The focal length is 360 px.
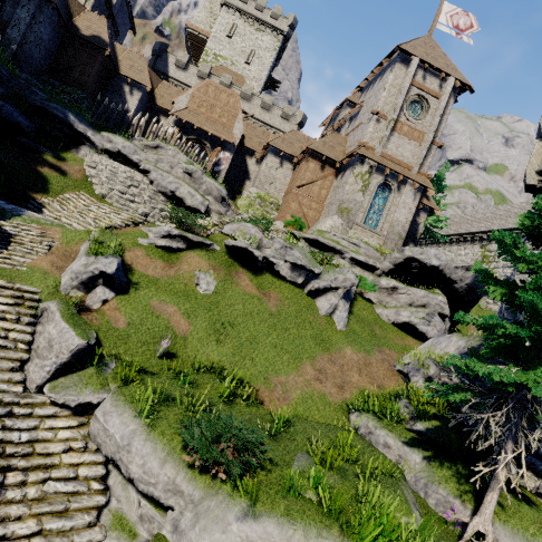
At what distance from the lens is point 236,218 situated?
2583cm

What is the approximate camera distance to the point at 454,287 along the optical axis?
24243 mm

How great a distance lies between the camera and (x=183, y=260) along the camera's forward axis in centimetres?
1624

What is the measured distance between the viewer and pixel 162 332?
13072 mm

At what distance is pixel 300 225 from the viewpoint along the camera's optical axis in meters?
28.1

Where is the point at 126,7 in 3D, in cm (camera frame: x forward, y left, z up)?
(3446, 1479, 2692)

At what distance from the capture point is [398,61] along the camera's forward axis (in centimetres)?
2862

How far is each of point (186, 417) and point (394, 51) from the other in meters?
31.0

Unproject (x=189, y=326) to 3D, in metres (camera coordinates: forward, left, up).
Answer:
(13.88, 3.27, -2.16)

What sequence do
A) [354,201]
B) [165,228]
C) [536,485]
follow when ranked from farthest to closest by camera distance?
[354,201]
[165,228]
[536,485]

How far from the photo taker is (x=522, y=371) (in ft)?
28.3

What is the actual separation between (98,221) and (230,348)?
8863 millimetres

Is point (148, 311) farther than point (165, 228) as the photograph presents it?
No

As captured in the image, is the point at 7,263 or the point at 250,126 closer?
the point at 7,263

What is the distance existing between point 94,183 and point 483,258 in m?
34.3

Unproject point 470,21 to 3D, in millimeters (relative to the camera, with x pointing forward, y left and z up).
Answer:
(32976, -17767, 22487)

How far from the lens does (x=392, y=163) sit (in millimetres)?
28409

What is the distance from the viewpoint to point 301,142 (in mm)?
33806

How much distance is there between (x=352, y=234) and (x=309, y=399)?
15.7 metres

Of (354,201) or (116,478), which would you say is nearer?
(116,478)

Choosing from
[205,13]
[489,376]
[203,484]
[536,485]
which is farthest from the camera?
[205,13]

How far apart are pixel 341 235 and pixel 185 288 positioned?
1418cm

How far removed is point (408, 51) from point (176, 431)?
31351 millimetres
